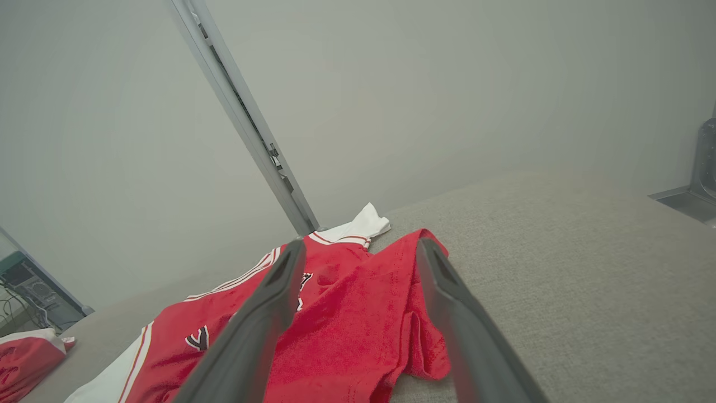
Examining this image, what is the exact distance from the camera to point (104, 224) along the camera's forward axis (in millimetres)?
777

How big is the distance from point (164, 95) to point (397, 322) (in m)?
0.700

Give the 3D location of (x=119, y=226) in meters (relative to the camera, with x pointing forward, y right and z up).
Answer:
(0.777, -0.688, -0.077)

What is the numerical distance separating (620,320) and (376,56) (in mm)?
549

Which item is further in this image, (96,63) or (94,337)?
(96,63)

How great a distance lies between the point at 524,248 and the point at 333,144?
479mm

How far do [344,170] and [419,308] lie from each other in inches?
19.58

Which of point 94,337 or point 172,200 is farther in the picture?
point 172,200

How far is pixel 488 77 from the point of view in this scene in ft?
1.831

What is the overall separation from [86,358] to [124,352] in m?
0.099

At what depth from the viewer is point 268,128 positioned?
2.101ft

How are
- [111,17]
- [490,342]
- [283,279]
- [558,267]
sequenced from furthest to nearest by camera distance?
[111,17]
[558,267]
[283,279]
[490,342]

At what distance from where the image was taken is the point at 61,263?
0.851 metres

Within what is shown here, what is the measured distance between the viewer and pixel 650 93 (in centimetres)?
54.4

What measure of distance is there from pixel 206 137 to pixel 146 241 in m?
0.403

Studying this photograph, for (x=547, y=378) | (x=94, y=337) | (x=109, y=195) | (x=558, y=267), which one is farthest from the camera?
(x=109, y=195)

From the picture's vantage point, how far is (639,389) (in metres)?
0.134

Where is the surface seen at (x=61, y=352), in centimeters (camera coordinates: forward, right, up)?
(39.5, -45.4, -23.5)

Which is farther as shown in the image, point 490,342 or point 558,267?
point 558,267

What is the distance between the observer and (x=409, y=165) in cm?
65.7

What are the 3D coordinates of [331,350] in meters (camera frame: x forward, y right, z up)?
(0.217, -0.020, -0.119)

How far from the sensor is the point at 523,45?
52.5 centimetres

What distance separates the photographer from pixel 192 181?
70.7cm
